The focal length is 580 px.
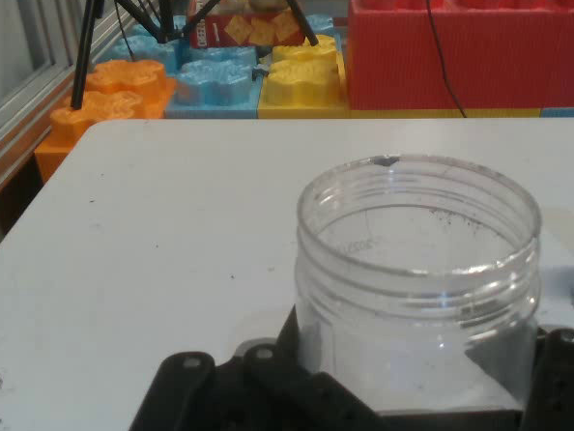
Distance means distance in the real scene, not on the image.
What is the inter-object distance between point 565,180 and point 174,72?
2.352 ft

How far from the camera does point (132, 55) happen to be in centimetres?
99.9

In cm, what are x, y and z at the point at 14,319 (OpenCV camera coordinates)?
(-18.2, 7.0, 39.5)

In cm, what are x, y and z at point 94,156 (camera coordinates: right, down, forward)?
(-19.3, -6.0, 59.0)

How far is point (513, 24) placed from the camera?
83.7cm

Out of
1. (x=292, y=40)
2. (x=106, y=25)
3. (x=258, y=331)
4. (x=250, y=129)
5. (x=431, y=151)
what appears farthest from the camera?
(x=106, y=25)

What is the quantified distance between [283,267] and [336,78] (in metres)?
0.56

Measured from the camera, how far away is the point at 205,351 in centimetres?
36.8

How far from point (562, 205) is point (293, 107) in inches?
19.21

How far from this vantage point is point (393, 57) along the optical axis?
863 mm

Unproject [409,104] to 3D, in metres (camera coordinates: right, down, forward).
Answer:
(0.187, -0.170, 0.901)

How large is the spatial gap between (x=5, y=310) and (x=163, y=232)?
0.13 meters

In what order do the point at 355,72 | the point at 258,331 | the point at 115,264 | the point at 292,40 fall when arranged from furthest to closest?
the point at 292,40
the point at 355,72
the point at 115,264
the point at 258,331

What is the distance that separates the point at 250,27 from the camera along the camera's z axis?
3.409ft

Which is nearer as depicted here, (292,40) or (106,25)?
(292,40)

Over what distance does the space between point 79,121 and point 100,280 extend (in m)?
0.43

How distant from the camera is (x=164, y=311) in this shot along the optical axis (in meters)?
0.40

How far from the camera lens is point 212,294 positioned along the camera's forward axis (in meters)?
0.41

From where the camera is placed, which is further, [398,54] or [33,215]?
[398,54]

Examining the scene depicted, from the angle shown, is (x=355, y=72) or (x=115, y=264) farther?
(x=355, y=72)

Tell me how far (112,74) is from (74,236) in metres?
0.53

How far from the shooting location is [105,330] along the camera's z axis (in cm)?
38.5

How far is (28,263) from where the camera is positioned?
0.45m
